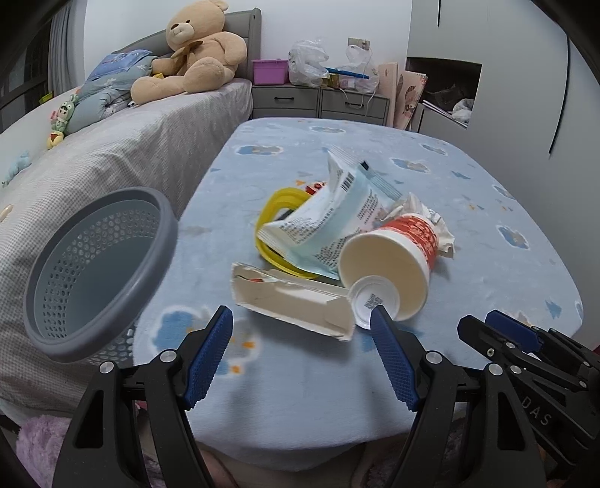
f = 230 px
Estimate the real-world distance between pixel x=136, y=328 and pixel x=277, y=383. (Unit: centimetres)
12.8 cm

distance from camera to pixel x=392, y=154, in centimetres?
42.6 cm

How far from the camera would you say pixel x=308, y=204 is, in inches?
7.1 in

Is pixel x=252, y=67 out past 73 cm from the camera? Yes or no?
Yes

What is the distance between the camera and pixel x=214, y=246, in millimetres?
221 mm

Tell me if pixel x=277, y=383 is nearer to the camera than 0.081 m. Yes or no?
No

